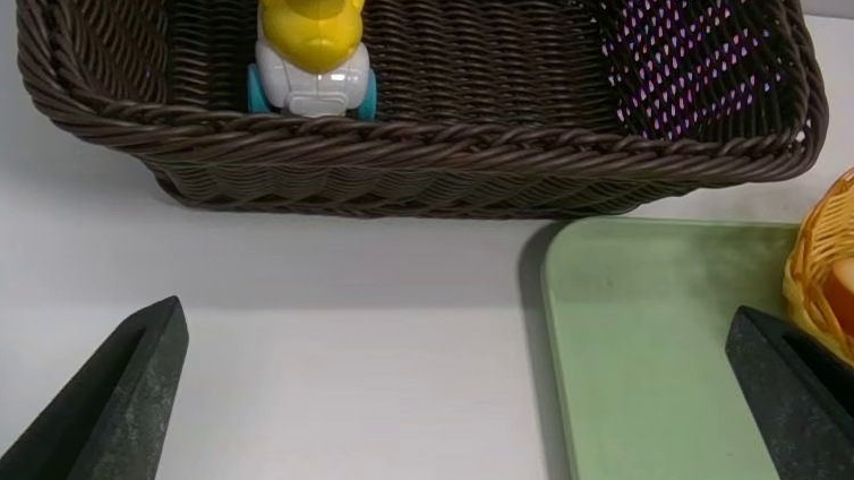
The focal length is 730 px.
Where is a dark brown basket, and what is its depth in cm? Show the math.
Location: (468, 151)
Endpoints: (22, 77), (821, 77)
Apparent size = 821 − 22 = 799 px
True size ≈ 29.4 cm
Depth = focal length × true size ÷ apparent size = 730 × 29.4 ÷ 799 = 26.9 cm
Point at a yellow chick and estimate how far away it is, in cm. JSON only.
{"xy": [315, 26], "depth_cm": 29.7}
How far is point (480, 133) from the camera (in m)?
0.250
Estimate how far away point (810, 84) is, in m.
0.289
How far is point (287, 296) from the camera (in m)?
0.325
